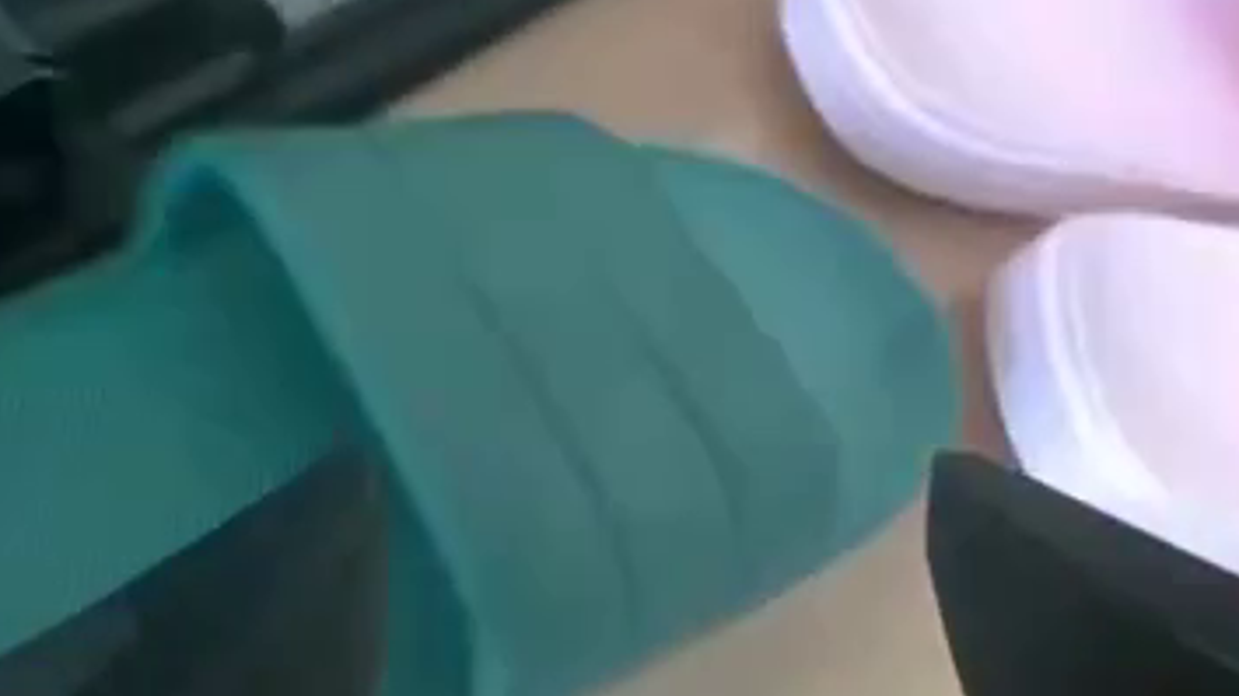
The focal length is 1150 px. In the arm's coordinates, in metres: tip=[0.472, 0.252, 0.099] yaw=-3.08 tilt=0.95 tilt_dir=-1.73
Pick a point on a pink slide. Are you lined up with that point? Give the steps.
Pink slide: pixel (1058, 68)
Going straight down, the gripper lands at: (531, 664)
Gap right in the picture ~ 0.139 m
Gap up in the picture ~ 0.164 m
Picture right, in the arm's axes = (cos(yaw), sin(yaw)) = (cos(-3.08), sin(-3.08)) = (-0.998, -0.062)
Picture up, in the arm's axes = (-sin(yaw), cos(yaw)) = (0.062, -0.998)
Move = gap right * picture right + gap up * picture up = 0.139 * (-0.998, -0.062) + 0.164 * (0.062, -0.998) = (-0.129, -0.172) m
New position = tip + move = (0.472, 0.252) + (-0.129, -0.172) = (0.343, 0.080) m
Distance to move = sqrt((-0.129)**2 + (-0.172)**2) = 0.215 m
Lined up (within 0.02 m)? 0.215 >= 0.02, so no
